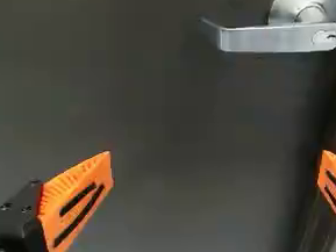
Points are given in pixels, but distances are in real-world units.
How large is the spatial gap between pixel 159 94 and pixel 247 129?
0.133m

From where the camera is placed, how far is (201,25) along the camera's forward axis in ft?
0.983

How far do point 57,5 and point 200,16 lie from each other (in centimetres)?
15.8

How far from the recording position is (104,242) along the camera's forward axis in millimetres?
556

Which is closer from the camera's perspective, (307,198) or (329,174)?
(329,174)

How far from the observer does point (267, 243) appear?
1.781 ft

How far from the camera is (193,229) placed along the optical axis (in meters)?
0.524

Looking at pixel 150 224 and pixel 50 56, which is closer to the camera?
pixel 50 56

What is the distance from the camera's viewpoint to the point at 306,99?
0.352 metres

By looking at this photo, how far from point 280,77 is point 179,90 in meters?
0.132

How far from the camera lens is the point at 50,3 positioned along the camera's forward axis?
31.2 centimetres

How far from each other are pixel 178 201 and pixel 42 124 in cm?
24.0

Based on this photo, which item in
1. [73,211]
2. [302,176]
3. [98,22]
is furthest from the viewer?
[302,176]

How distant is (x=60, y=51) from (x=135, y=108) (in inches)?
4.43

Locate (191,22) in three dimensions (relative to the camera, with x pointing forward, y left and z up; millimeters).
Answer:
(306, -26, 119)

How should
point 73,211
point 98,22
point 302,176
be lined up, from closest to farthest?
point 73,211, point 98,22, point 302,176

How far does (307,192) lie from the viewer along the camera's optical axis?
0.457 metres

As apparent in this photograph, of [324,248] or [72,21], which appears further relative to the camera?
[324,248]

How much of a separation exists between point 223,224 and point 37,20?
1.415 ft

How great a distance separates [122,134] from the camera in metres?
0.407

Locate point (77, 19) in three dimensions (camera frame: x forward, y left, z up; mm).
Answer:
(319, 101, 121)

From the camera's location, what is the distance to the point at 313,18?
0.263 m

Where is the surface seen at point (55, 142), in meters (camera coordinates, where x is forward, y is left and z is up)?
(0.425, 0.157, -0.021)
